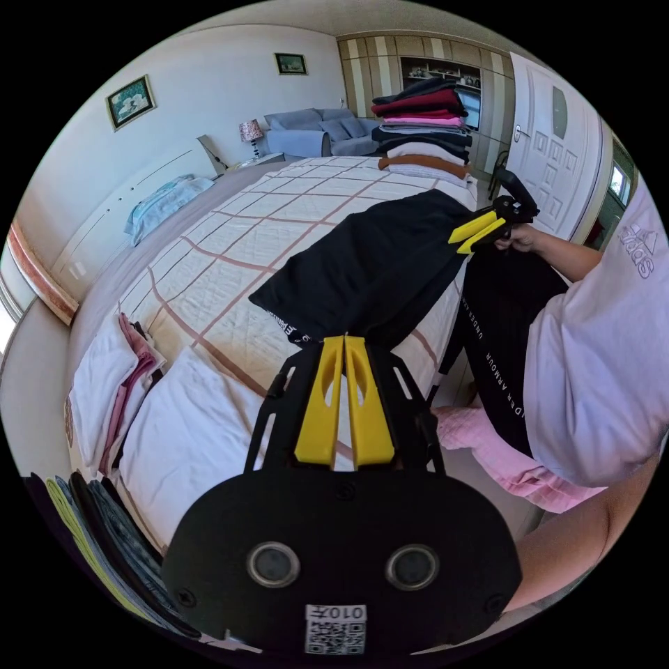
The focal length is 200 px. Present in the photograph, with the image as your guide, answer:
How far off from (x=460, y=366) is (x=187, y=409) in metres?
0.975

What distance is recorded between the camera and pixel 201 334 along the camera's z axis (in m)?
0.306

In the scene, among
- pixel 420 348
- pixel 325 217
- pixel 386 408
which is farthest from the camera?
pixel 325 217

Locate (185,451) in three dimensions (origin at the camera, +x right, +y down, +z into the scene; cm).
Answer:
(-18.3, 13.3, 16.8)

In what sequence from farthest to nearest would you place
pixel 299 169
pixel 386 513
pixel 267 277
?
pixel 299 169
pixel 267 277
pixel 386 513

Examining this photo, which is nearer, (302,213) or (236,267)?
(236,267)

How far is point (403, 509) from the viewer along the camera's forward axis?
1.57 inches

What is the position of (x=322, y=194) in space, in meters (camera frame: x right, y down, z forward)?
(-0.053, -0.488, 0.544)

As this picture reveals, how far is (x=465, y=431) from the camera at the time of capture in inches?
16.17

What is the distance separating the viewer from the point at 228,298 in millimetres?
342

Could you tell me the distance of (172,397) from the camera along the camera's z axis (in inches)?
7.26

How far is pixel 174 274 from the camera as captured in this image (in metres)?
0.437

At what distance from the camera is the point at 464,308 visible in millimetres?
473

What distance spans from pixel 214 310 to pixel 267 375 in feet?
0.632

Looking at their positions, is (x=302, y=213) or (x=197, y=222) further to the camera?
(x=197, y=222)

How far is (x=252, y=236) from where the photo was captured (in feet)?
1.487

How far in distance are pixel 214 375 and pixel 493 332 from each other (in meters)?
0.518

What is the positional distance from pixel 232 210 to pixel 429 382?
869 millimetres

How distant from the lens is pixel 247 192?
70.8cm

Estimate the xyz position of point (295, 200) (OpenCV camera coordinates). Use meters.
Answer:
(-0.141, -0.467, 0.546)

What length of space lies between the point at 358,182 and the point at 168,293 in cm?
72.1

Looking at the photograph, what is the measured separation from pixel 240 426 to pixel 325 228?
0.433 meters

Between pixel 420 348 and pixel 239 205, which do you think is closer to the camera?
pixel 420 348
